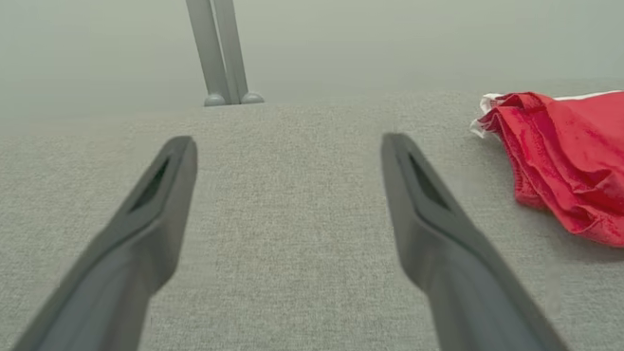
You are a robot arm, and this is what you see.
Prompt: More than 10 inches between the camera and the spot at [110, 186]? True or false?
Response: true

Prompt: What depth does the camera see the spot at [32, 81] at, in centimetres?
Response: around 81 centimetres

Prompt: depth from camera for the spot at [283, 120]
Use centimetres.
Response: around 46 centimetres

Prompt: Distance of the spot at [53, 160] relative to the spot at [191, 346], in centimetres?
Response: around 27 centimetres

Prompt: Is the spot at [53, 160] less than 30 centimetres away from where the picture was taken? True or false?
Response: false

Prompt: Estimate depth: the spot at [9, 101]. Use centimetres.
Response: around 84 centimetres

